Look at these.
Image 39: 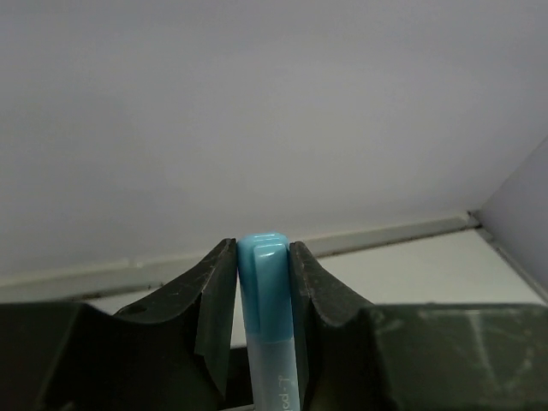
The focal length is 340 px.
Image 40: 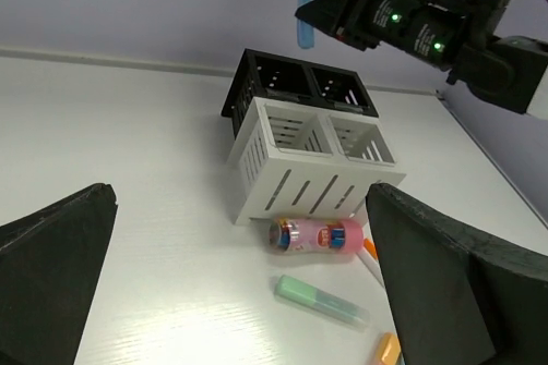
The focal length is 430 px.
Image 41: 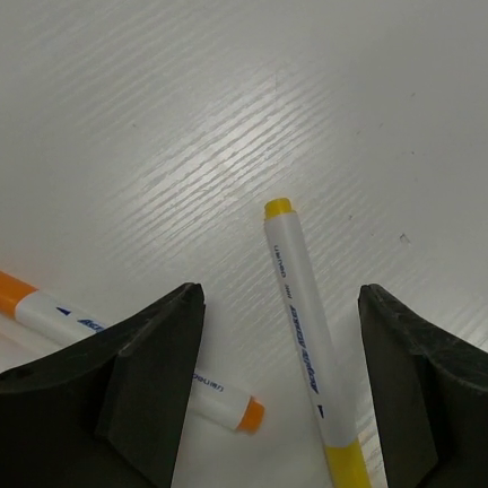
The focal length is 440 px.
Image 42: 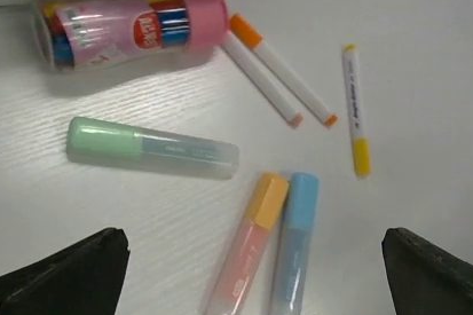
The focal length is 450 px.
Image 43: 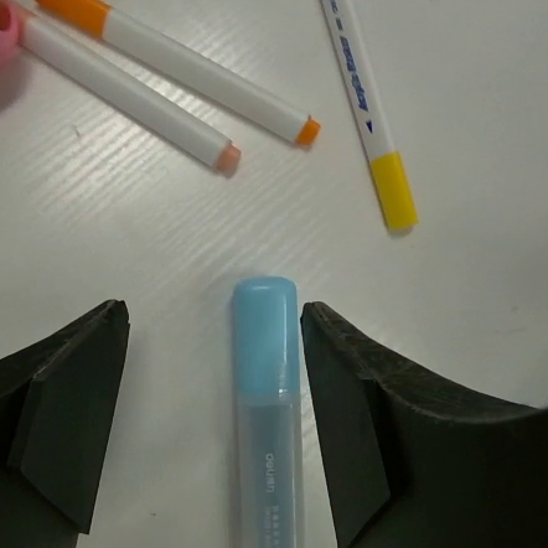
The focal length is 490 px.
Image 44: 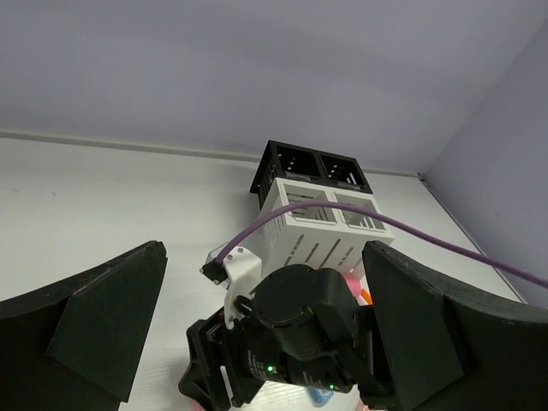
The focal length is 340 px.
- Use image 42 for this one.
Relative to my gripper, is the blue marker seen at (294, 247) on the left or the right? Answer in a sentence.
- The blue marker seen at (294, 247) is positioned to the gripper's right.
